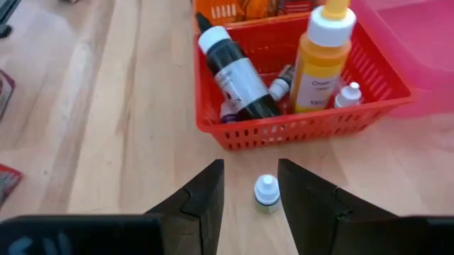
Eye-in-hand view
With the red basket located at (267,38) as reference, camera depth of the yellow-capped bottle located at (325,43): closer.
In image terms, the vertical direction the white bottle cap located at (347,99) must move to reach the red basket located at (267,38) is up.
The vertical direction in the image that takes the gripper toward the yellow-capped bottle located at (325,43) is up.
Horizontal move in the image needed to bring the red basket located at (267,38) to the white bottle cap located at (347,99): right.
